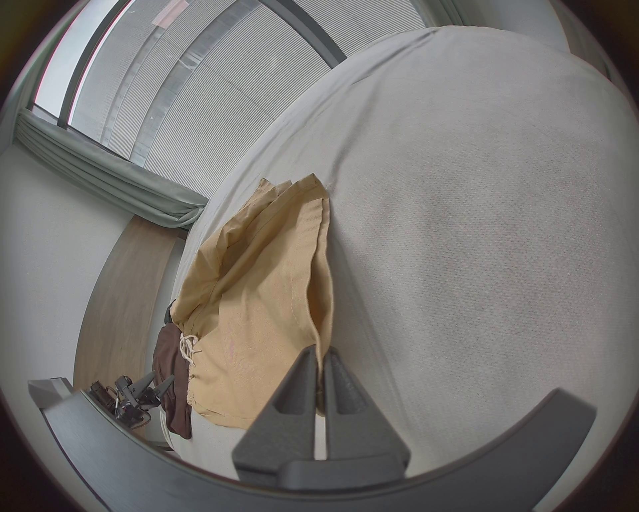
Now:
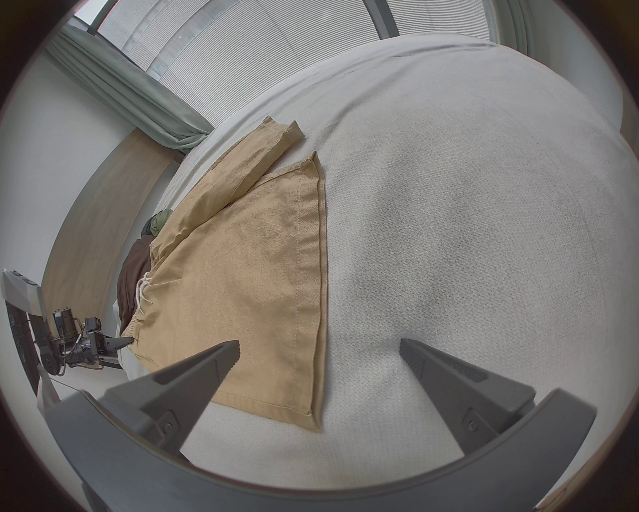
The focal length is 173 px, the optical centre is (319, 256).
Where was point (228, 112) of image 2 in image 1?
[218, 179]
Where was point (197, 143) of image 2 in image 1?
[196, 217]
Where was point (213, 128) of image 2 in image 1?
[207, 200]
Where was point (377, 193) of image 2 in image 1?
[419, 272]
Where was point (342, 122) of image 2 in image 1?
[341, 179]
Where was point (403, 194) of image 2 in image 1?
[449, 267]
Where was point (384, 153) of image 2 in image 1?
[407, 213]
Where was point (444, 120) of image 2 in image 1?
[454, 148]
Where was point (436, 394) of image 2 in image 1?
on the gripper
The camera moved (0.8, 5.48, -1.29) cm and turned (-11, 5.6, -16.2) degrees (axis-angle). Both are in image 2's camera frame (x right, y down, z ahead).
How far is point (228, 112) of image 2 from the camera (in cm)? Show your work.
Same point in image 1: (218, 179)
Lens distortion: too large to triangulate
Depth ~ 91.4 cm
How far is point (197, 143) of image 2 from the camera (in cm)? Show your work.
Same point in image 1: (196, 217)
Lens distortion: too large to triangulate
Depth ~ 92.2 cm
